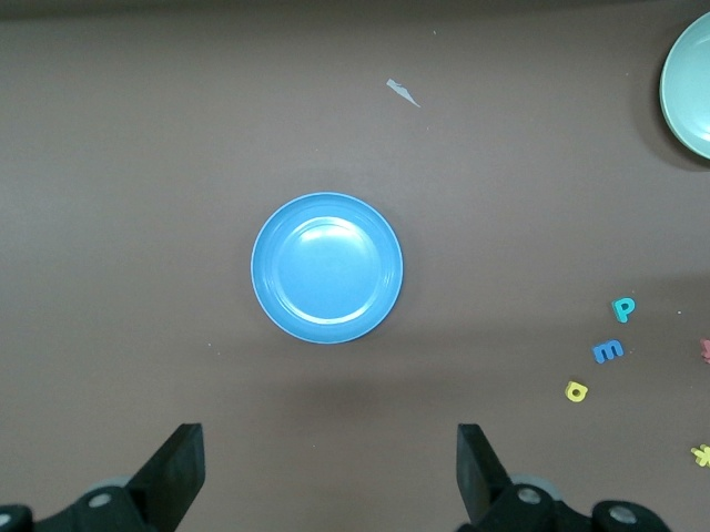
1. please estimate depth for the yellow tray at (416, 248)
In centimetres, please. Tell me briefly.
I can't tell, because I don't see any yellow tray.
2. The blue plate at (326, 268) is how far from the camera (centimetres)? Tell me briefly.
It's roughly 57.7 cm from the lens.
